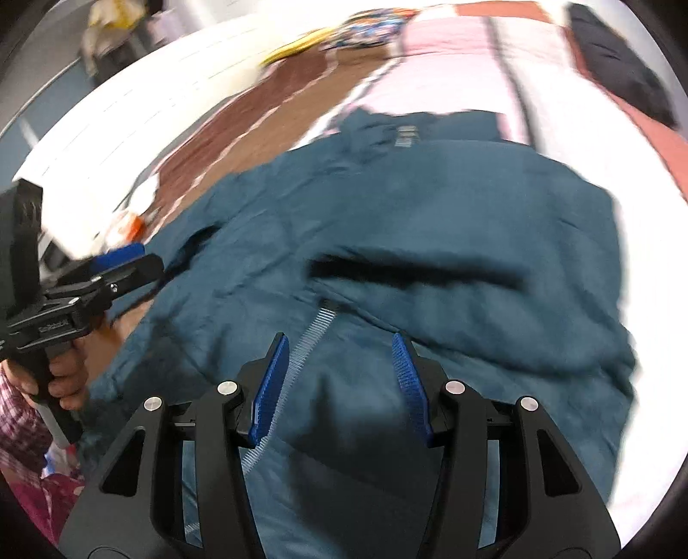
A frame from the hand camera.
In this image, the depth of the surface at <301, 389> is roughly 7.7 inches.
In this image, the depth of the zipper at pixel <300, 344> is roughly 9.0 inches.
In this image, the depth of the surface at <448, 388> is roughly 2.8 inches.
In this image, the depth of the surface at <382, 124> is roughly 14.6 inches.
In this image, the depth of the surface at <479, 79> is roughly 19.6 inches.
